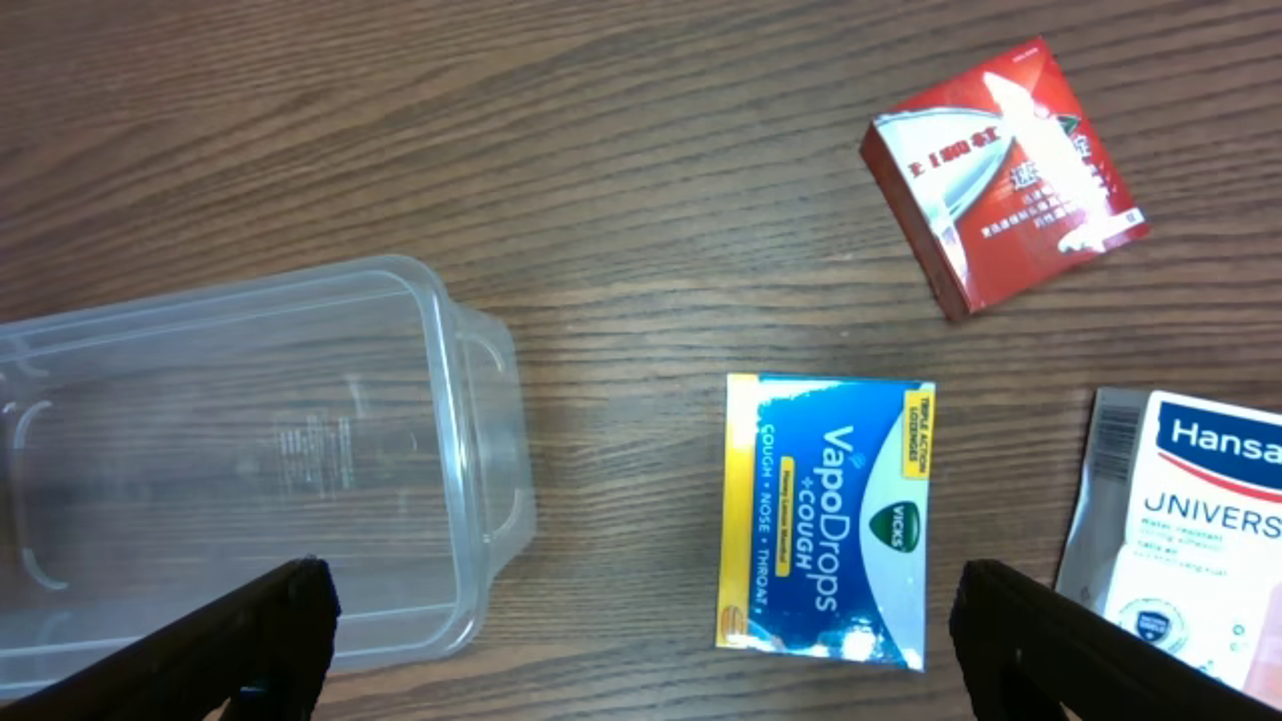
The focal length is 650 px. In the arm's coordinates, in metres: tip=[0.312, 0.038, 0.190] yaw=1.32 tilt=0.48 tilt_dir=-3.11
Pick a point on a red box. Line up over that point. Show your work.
Red box: pixel (1012, 203)
Going straight down, the gripper lands at: (699, 447)
Gap right in the picture ≈ 0.122 m
Gap up in the picture ≈ 0.100 m
Picture right, in the arm's axes = (cos(yaw), sin(yaw)) = (cos(1.32), sin(1.32)) = (0.248, 0.969)
Picture up, in the arm's axes = (-sin(yaw), cos(yaw)) = (-0.969, 0.248)
Move = gap right × picture right + gap up × picture up = 0.122 × (0.248, 0.969) + 0.100 × (-0.969, 0.248) = (-0.067, 0.143) m
Target = tip + move = (0.312, 0.038) + (-0.067, 0.143) = (0.245, 0.181) m
Length of the move = √((-0.067)² + 0.143²) = 0.158 m
Lined up already (within 0.02 m)? 0.158 ≥ 0.02, so no
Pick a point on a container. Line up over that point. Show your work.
Container: pixel (265, 421)
Going straight down, the gripper lands at: (699, 447)
Gap right in the picture ≈ -0.221 m
Gap up in the picture ≈ 0.006 m
Picture right, in the arm's axes = (cos(yaw), sin(yaw)) = (cos(1.32), sin(1.32)) = (0.248, 0.969)
Picture up, in the arm's axes = (-sin(yaw), cos(yaw)) = (-0.969, 0.248)
Move = gap right × picture right + gap up × picture up = -0.221 × (0.248, 0.969) + 0.006 × (-0.969, 0.248) = (-0.061, -0.213) m
Target = tip + move = (0.312, 0.038) + (-0.061, -0.213) = (0.251, -0.175) m
Length of the move = √((-0.061)² + (-0.213)²) = 0.222 m
Lined up already (within 0.02 m)? 0.222 ≥ 0.02, so no
